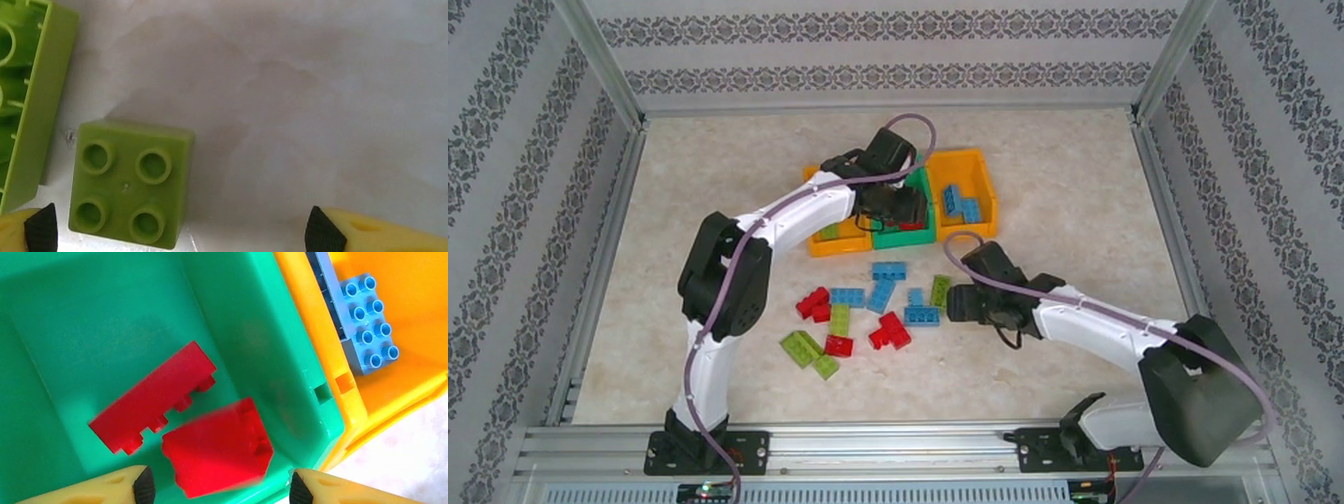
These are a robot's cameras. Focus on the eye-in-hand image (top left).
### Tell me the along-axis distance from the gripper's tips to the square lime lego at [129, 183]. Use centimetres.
1.1 centimetres

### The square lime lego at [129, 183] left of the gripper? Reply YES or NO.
YES

